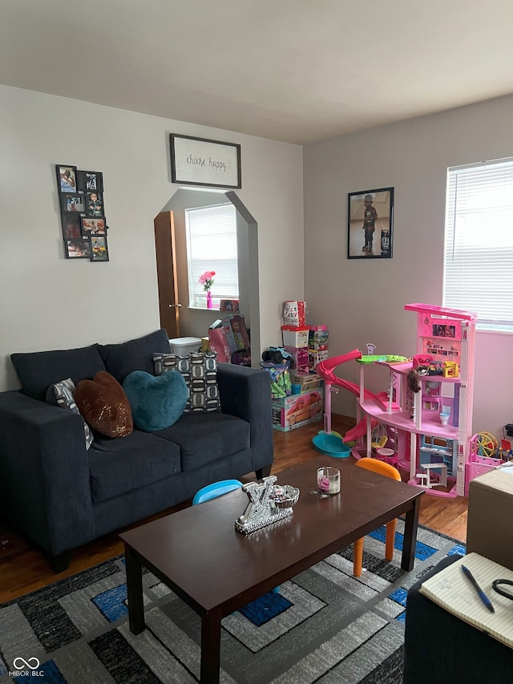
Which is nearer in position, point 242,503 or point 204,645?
point 204,645

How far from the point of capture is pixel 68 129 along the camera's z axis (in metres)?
3.07

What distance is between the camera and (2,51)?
92.4 inches

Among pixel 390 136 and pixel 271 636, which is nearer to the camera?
pixel 271 636

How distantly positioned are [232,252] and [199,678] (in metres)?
4.14

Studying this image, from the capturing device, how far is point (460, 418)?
120 inches

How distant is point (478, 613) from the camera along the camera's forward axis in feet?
4.10

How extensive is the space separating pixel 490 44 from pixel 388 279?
1.84 meters

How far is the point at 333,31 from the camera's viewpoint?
220 cm

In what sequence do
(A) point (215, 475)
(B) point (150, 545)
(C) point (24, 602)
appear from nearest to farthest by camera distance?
(B) point (150, 545) → (C) point (24, 602) → (A) point (215, 475)

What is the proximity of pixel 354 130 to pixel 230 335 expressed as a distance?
82.7 inches

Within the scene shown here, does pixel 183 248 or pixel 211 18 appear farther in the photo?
pixel 183 248

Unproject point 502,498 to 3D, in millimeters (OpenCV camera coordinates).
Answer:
(775, 491, 1599)

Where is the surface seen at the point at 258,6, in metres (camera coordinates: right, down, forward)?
(0.01, -1.30, 1.97)

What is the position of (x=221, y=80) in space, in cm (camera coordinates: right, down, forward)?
(-19, -142, 277)

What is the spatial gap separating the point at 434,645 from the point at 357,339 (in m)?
3.08

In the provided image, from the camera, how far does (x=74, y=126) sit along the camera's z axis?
3094 millimetres

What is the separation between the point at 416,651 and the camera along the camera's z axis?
4.53 ft

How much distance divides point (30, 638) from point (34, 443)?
2.50 ft

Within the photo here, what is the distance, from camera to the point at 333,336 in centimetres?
447

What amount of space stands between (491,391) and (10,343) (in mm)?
3095

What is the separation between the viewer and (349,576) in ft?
7.48

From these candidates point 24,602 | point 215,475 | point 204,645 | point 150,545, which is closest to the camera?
point 204,645
